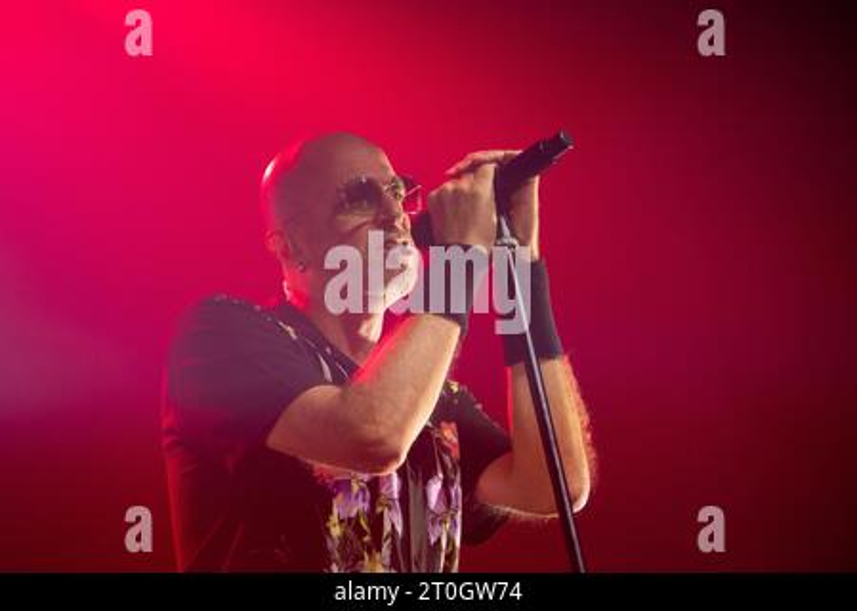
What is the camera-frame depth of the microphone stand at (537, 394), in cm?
227.6
